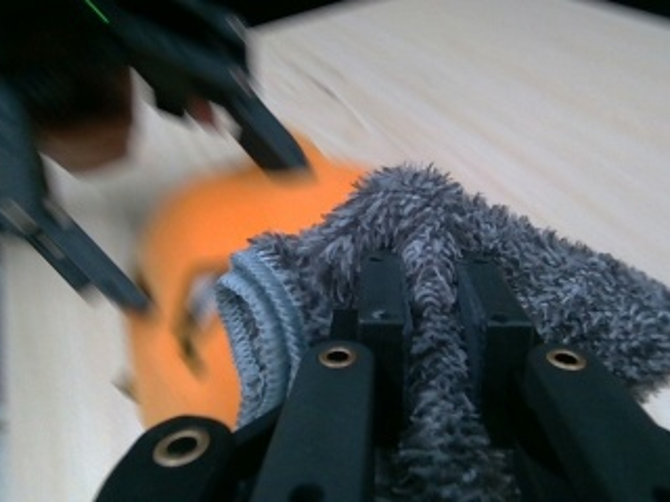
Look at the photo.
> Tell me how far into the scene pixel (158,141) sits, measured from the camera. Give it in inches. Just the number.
16.8
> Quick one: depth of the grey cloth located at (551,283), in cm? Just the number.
9.7
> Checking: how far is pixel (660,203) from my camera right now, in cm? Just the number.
27.0
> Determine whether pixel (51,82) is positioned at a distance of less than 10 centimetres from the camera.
no
